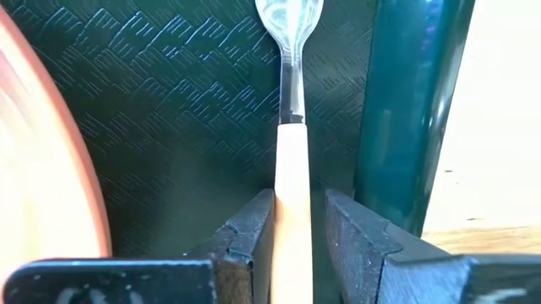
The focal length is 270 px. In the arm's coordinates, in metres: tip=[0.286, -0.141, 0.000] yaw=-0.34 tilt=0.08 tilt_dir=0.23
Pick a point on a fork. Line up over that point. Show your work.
Fork: pixel (292, 160)
Where the gripper would land: (302, 199)
Error right in the image ≈ -0.004 m
Error up in the image ≈ 0.018 m
Image right, in the arm's axes = (cos(yaw), sin(yaw)) = (cos(-0.34), sin(-0.34)) = (0.943, -0.333)
Image up, in the arm's axes = (-sin(yaw), cos(yaw)) = (0.333, 0.943)
Move = error right · image right + error up · image up = -0.004 · (0.943, -0.333) + 0.018 · (0.333, 0.943) = (0.002, 0.018) m
Target = tip + move = (0.286, -0.141) + (0.002, 0.018) = (0.288, -0.123) m
Length of the move = √(0.002² + 0.018²) = 0.018 m
Lined up to begin with (within 0.02 m)? 0.018 < 0.02, so yes
